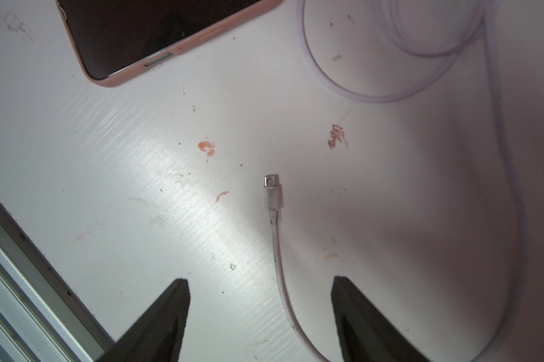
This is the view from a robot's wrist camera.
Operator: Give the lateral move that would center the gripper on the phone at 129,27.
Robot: 9 cm left.
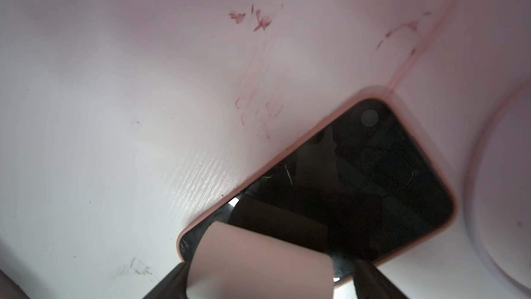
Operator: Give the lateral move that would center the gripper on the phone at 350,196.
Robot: 4 cm right.
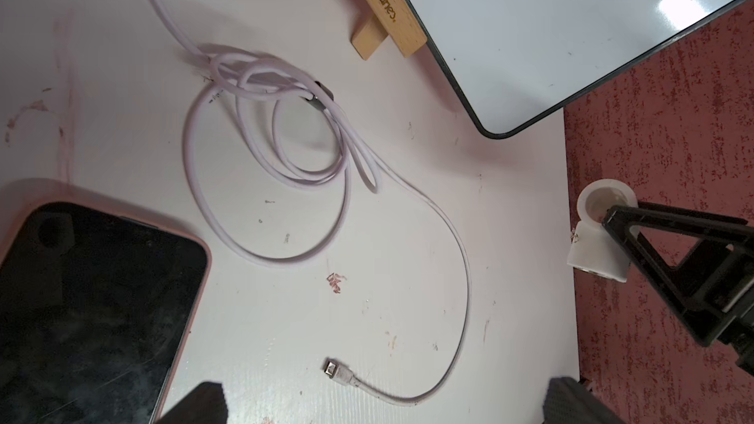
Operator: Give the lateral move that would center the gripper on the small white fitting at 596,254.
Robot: 14 cm right.
